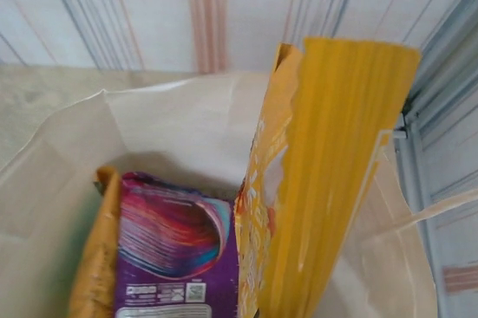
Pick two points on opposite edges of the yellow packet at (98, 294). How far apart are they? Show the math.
Actual span: about 2.1 cm
Opposite edges: (72, 290), (113, 297)
Span in the image = sqrt((113 - 72)^2 + (297 - 290)^2) = 42 px
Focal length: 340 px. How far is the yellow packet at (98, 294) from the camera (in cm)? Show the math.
Distance from the camera = focal length * actual span / span in the image = 340 * 2.1 / 42 = 17.0 cm
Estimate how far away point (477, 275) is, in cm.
39.3
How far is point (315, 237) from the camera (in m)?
0.071
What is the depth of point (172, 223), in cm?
20.2
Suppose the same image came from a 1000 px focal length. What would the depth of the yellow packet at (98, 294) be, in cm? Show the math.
Distance from the camera = focal length * actual span / span in the image = 1000 * 2.1 / 42 = 50.0 cm
